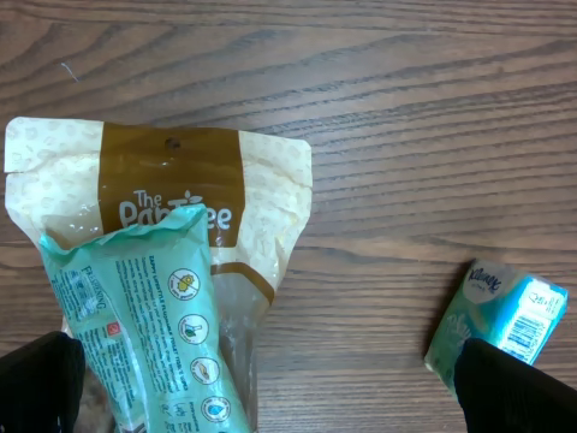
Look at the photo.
Query: How much does the wrist need to advance for the fingertips to be even with the green packet @ (132, 284)? In cm, please. No need to be exact. Leave out the unit.
Result: 6
Query: How far should the hand move laterally to line up with the small teal tissue packet @ (506, 308)? In cm, please. No need to be exact.
Result: 12 right
Query: Is the gripper going to be short of the small teal tissue packet @ (506, 308) even after moving 4cm in the direction it points? (yes/no)
Result: Yes.
Query: Which way, and how far, should the hand shift sideways to be centered on the green packet @ (132, 284)? In cm, please. No need to be exact.
Result: 5 left
